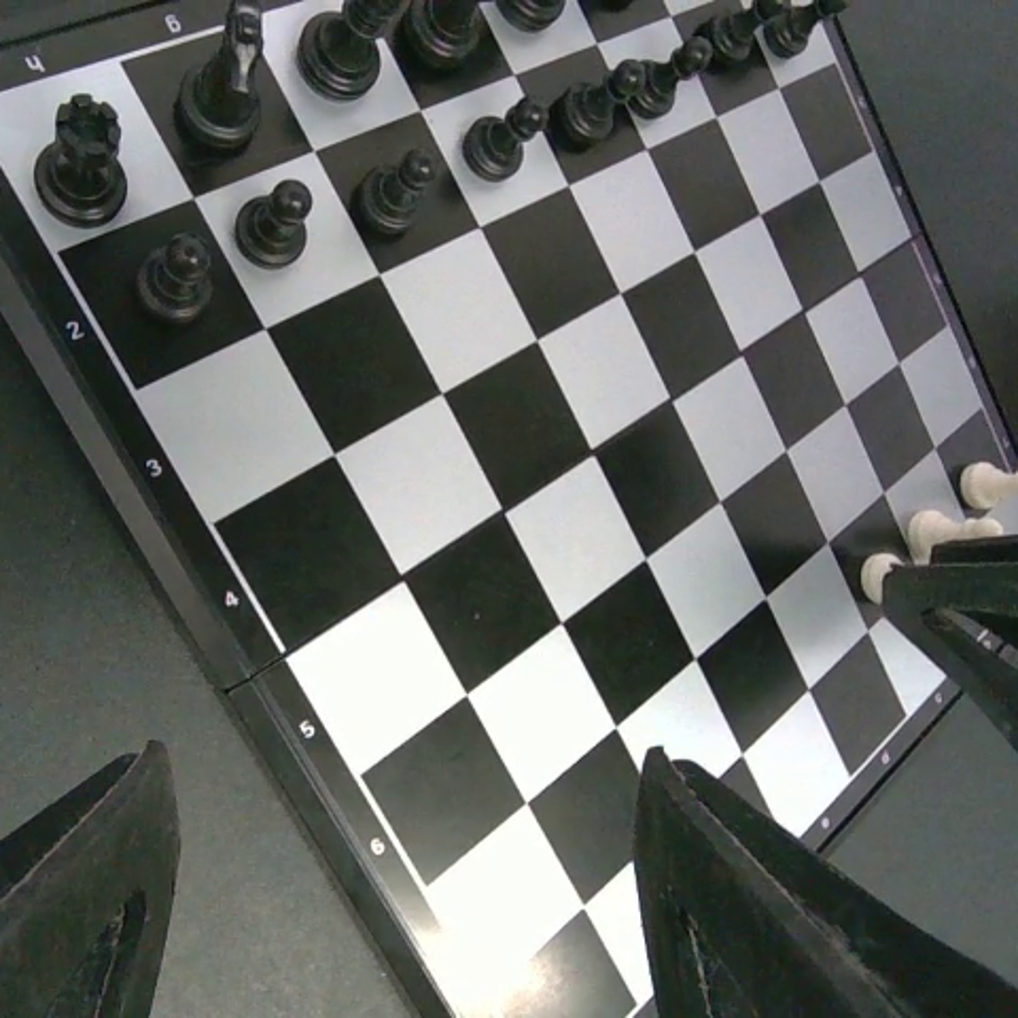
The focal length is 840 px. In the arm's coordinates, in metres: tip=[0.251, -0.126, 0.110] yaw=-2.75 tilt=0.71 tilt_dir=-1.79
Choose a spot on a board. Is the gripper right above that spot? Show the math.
Board: at (507, 497)
Spot straight below the gripper: (215, 708)
Error right in the image ≈ 0.066 m
Error up in the image ≈ 0.051 m
Image right, in the arm's axes = (cos(yaw), sin(yaw)) = (cos(-2.75), sin(-2.75)) = (-0.924, -0.382)
Image up, in the arm's axes = (-sin(yaw), cos(yaw)) = (0.382, -0.924)
Move = error right · image right + error up · image up = 0.066 · (-0.924, -0.382) + 0.051 · (0.382, -0.924) = (-0.042, -0.072) m
Target = tip + move = (0.251, -0.126) + (-0.042, -0.072) = (0.209, -0.198) m
Distance to move = √((-0.042)² + (-0.072)²) = 0.083 m
Lined up (within 0.02 m)? 0.083 ≥ 0.02, so no
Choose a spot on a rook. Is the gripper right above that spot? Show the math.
Rook: at (77, 170)
Spot straight below the gripper: (215, 708)
Error right in the image ≈ -0.037 m
Error up in the image ≈ 0.104 m
Image right, in the arm's axes = (cos(yaw), sin(yaw)) = (cos(-2.75), sin(-2.75)) = (-0.924, -0.382)
Image up, in the arm's axes = (-sin(yaw), cos(yaw)) = (0.382, -0.924)
Move = error right · image right + error up · image up = -0.037 · (-0.924, -0.382) + 0.104 · (0.382, -0.924) = (0.074, -0.082) m
Target = tip + move = (0.251, -0.126) + (0.074, -0.082) = (0.325, -0.208) m
Distance to move = √(0.074² + (-0.082)²) = 0.110 m
Lined up (within 0.02 m)? 0.110 ≥ 0.02, so no
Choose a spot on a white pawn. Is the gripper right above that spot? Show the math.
White pawn: at (987, 486)
Spot straight below the gripper: (215, 708)
Error right in the image ≈ 0.248 m
Error up in the image ≈ 0.064 m
Image right, in the arm's axes = (cos(yaw), sin(yaw)) = (cos(-2.75), sin(-2.75)) = (-0.924, -0.382)
Image up, in the arm's axes = (-sin(yaw), cos(yaw)) = (0.382, -0.924)
Move = error right · image right + error up · image up = 0.248 · (-0.924, -0.382) + 0.064 · (0.382, -0.924) = (-0.205, -0.154) m
Target = tip + move = (0.251, -0.126) + (-0.205, -0.154) = (0.046, -0.280) m
Distance to move = √((-0.205)² + (-0.154)²) = 0.256 m
Lined up (within 0.02 m)? 0.256 ≥ 0.02, so no
